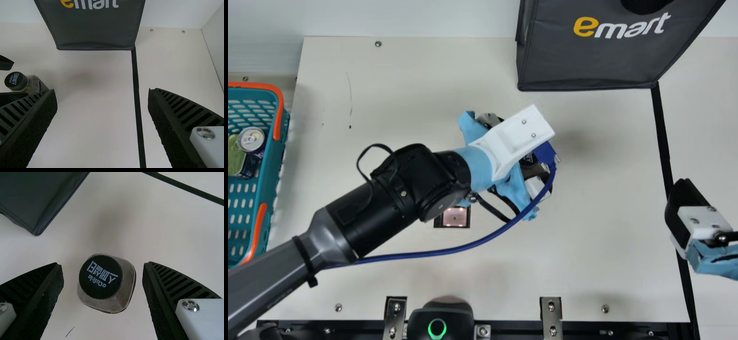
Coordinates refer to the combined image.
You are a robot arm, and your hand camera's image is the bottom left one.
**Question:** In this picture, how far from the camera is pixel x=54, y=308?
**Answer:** Estimated at 26.4 cm.

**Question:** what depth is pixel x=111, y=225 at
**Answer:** About 30.5 cm from the camera.

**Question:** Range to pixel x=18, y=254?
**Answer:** It's about 29.7 cm away.

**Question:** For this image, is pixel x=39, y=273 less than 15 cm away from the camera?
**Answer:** yes

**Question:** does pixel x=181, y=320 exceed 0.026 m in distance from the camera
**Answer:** yes

